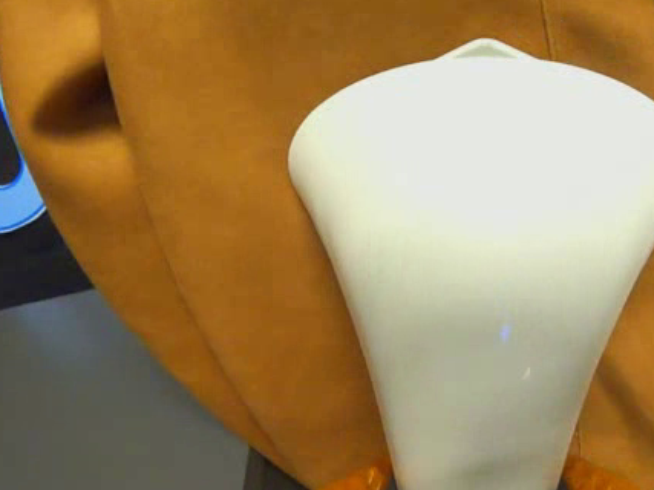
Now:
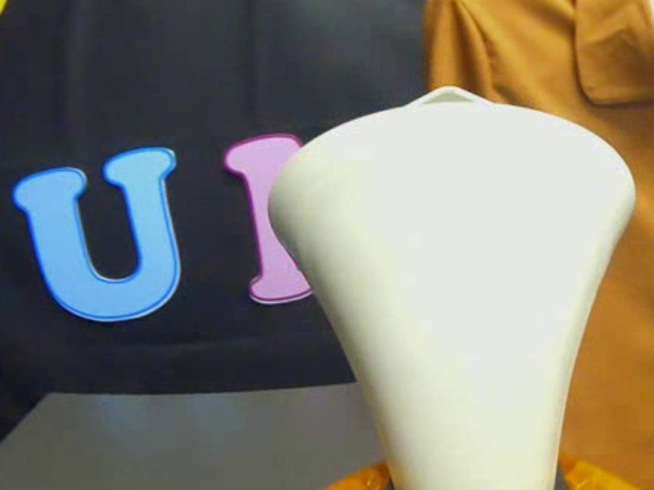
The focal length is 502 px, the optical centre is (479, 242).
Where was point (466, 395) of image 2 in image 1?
moved
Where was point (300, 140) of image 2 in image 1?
out of view
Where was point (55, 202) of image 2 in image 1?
out of view
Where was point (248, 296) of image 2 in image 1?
hidden
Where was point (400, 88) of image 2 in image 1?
out of view
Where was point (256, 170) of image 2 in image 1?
hidden
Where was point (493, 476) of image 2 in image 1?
moved
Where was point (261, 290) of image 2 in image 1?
hidden
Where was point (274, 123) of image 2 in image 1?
out of view
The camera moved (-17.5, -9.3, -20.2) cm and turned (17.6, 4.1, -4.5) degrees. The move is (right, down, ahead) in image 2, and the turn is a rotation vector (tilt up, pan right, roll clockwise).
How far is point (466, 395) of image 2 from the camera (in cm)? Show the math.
Match in image 1: it moved, so can't triangulate
Depth by eye ≈ 10.4 cm
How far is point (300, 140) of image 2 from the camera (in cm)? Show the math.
Match in image 1: out of view, so can't triangulate
Depth by eye ≈ 74.9 cm
